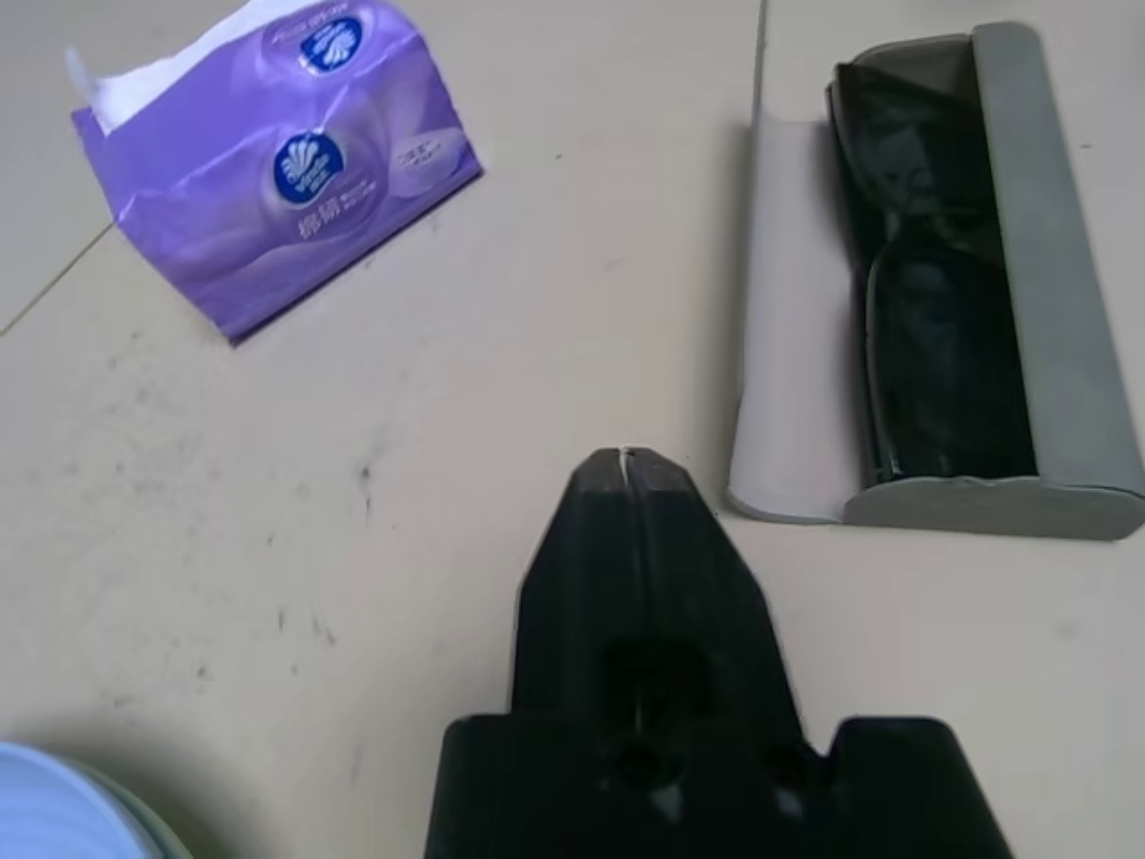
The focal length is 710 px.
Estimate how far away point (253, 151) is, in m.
0.22
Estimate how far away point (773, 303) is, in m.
0.20
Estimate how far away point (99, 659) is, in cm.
20.5
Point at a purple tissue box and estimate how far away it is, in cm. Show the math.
Position in the image: (312, 135)
Endpoints: (130, 238), (447, 92)
Apparent size = sqrt((447 - 130)**2 + (238 - 92)**2) = 349 px
Real size ~ 11.4 cm
Depth = focal length * real size / apparent size = 710 * 11.4 / 349 = 23.2 cm
